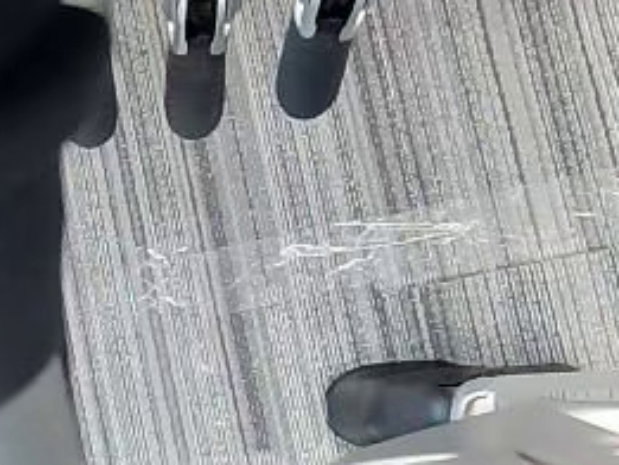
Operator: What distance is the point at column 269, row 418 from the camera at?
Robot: about 58.5cm
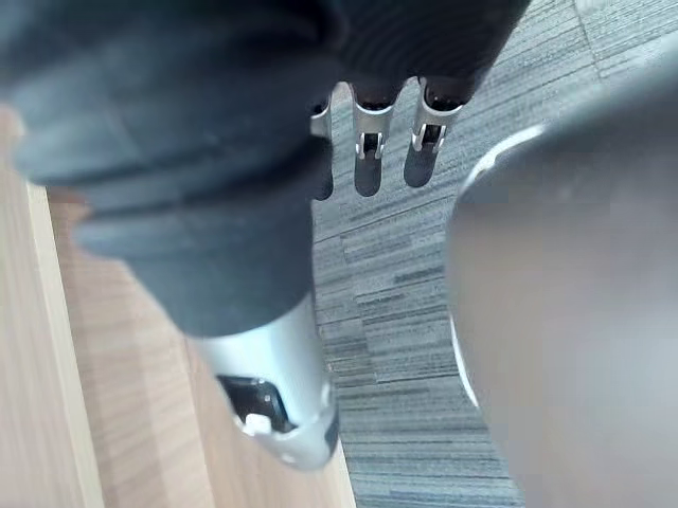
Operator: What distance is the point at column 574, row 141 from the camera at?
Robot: about 6.5cm
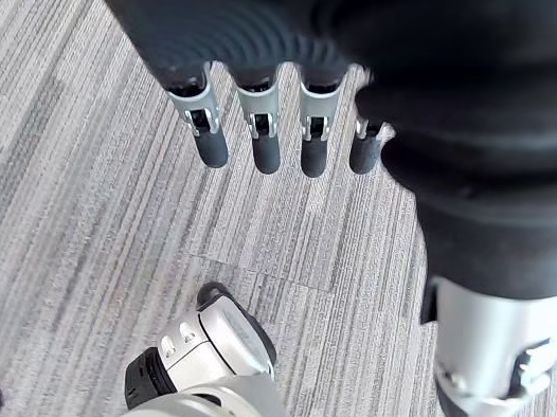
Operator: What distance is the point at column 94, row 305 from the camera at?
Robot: about 52.4cm
